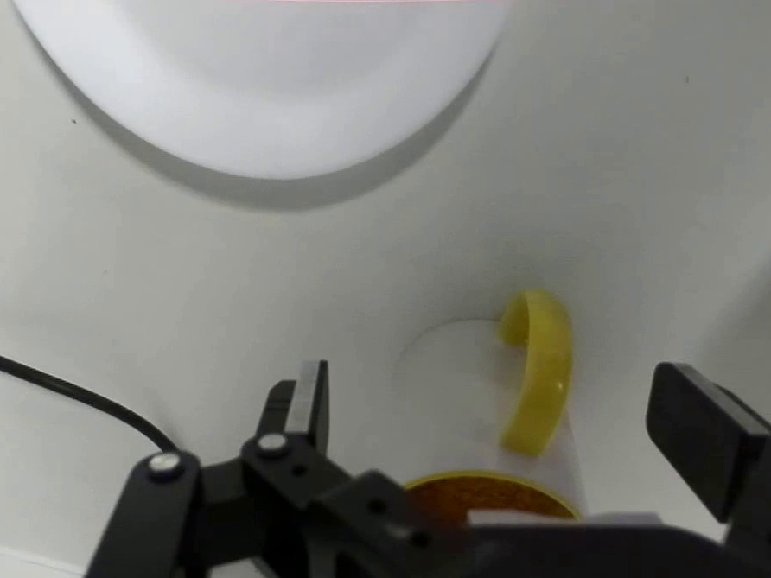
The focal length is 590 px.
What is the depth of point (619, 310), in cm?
25.8
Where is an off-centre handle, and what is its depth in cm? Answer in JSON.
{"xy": [549, 381], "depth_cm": 19.0}
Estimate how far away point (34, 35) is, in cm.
23.4
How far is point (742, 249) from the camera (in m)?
0.235
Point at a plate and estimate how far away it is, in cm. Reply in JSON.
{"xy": [270, 130], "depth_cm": 23.1}
